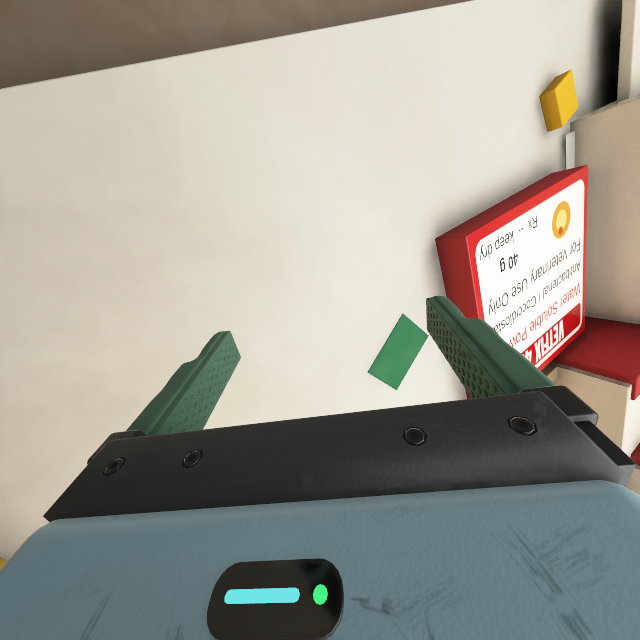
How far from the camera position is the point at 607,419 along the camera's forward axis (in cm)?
49.0

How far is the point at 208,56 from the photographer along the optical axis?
227mm

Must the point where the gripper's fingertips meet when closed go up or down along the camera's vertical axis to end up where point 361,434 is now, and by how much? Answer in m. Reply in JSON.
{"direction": "down", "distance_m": 0.019}

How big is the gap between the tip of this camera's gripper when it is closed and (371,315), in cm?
21.9

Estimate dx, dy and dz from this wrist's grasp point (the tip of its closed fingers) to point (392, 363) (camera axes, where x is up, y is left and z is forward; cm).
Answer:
(-5.9, -10.4, 24.1)

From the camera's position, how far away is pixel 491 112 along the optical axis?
1.247ft

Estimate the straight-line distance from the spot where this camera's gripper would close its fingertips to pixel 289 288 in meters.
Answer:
0.159

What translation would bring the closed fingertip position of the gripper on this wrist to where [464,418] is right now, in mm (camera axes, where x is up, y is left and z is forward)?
(-15, -27, -96)

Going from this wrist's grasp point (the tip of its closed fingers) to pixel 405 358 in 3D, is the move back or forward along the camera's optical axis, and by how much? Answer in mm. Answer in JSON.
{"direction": "forward", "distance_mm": 251}

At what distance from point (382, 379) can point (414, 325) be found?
0.094 meters

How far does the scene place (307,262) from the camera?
0.305m

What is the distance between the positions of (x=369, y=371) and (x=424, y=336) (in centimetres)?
10.9

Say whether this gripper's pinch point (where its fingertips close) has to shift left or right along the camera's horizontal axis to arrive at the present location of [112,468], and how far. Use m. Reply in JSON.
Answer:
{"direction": "left", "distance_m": 0.053}

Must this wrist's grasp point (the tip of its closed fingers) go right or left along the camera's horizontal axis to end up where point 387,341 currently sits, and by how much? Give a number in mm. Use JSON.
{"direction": "right", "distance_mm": 93}

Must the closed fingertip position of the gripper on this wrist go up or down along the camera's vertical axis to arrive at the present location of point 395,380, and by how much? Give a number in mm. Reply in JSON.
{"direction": "down", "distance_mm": 87}

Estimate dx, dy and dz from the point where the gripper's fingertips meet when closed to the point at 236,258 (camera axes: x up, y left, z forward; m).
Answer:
(0.068, 0.089, 0.118)

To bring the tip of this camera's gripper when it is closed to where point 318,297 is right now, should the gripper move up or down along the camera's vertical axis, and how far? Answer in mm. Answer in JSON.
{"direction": "up", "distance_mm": 33}

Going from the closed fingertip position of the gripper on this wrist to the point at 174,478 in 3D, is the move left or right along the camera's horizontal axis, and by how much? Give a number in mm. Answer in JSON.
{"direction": "left", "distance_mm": 36}

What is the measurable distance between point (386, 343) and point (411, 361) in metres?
0.063

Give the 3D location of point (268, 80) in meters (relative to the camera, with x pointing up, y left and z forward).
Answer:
(0.226, 0.049, 0.250)
